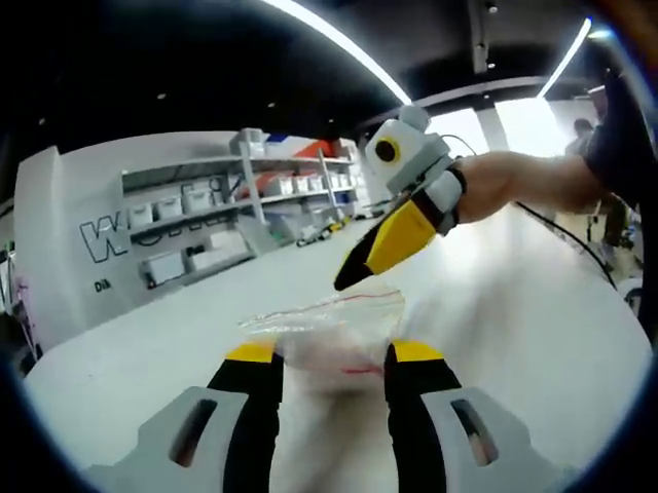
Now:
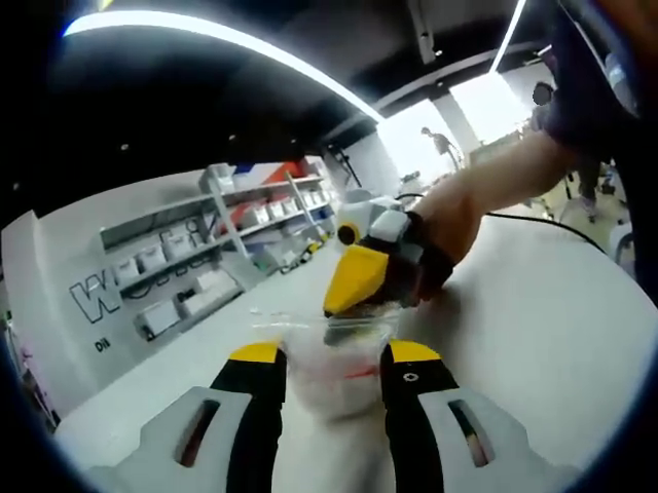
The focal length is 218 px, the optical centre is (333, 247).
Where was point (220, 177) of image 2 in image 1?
[252, 141]
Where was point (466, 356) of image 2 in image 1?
[469, 359]
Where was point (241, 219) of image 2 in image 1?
[265, 186]
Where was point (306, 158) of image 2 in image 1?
[340, 140]
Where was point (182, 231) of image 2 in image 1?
[204, 187]
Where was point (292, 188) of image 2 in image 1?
[321, 166]
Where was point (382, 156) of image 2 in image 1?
hidden
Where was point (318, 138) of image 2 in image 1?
[355, 123]
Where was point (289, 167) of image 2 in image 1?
[322, 146]
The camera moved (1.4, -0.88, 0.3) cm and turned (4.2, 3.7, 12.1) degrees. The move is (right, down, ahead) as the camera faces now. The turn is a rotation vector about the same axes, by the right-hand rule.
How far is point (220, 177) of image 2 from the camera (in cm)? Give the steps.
Match in image 1: (252, 141)
Lens distortion: too large to triangulate
Depth by eye ≈ 240.0 cm
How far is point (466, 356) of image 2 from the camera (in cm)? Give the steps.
Match in image 1: (469, 359)
Lens distortion: too large to triangulate
Depth by eye ≈ 12.2 cm
